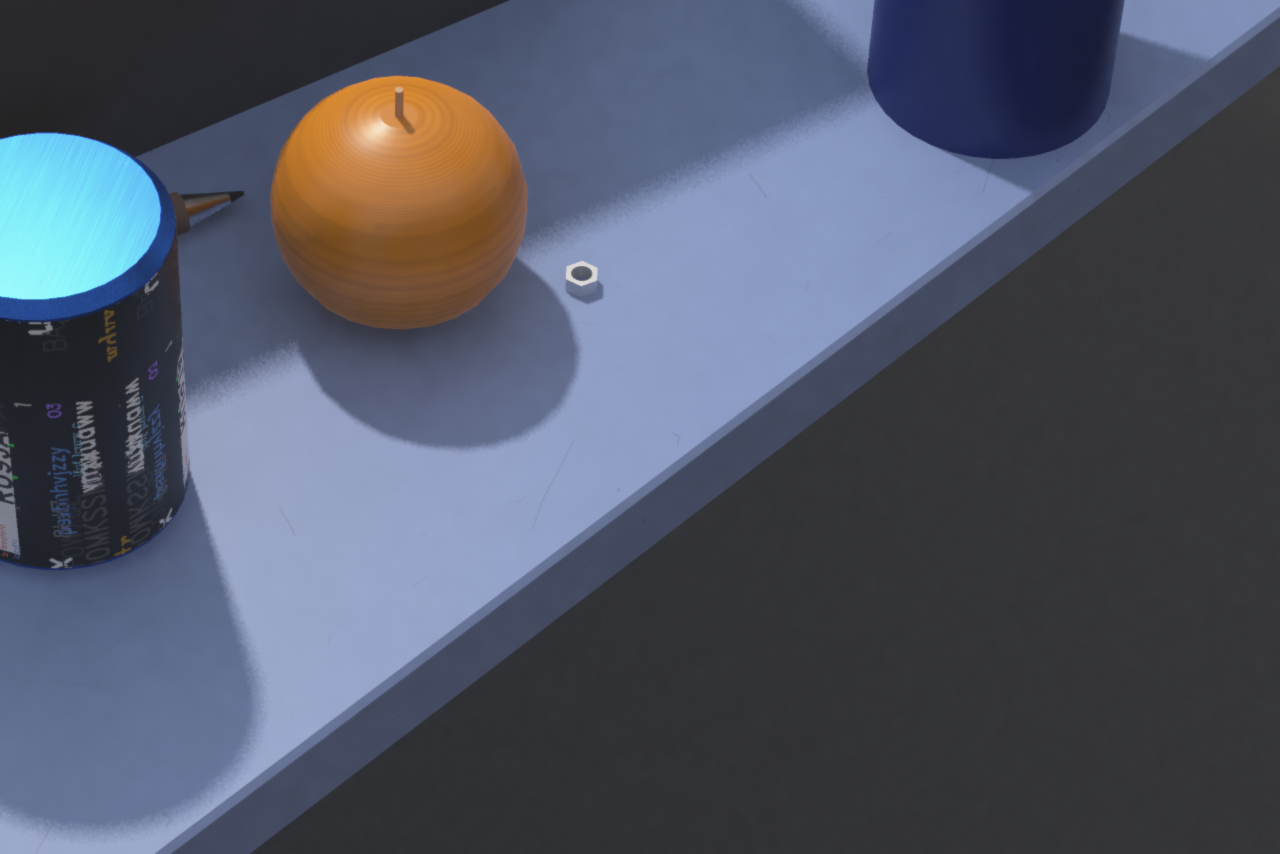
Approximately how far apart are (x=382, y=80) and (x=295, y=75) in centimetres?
9.6

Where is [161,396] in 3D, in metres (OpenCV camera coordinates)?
(-0.135, -0.009, 1.182)

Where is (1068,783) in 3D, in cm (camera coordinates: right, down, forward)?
(20.3, 16.9, 199.0)

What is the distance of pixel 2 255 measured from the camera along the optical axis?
1143 millimetres

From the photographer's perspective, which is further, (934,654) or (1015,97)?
(934,654)

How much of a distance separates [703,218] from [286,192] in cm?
14.6

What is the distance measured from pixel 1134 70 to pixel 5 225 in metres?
0.412

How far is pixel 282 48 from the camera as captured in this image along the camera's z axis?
1341mm

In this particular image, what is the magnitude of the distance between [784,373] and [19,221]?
25.2cm

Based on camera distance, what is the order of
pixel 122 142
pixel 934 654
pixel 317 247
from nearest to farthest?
1. pixel 317 247
2. pixel 122 142
3. pixel 934 654

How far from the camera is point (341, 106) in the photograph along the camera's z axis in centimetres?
125.2

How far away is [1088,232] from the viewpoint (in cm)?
225.0

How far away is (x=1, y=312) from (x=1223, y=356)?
116.0cm

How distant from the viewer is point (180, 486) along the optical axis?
4.003 ft

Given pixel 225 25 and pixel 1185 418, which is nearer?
pixel 225 25

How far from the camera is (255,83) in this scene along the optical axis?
134.4 cm

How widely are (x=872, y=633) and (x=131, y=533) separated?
2.901 feet

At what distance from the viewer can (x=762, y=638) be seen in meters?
2.044

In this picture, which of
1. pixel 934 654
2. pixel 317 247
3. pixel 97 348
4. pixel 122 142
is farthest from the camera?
pixel 934 654

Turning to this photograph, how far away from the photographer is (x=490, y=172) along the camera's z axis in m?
1.247

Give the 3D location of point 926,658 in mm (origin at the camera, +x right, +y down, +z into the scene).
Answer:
(139, 113, 2039)

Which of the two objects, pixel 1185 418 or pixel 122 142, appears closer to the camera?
pixel 122 142

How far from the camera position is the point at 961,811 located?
1.975 meters
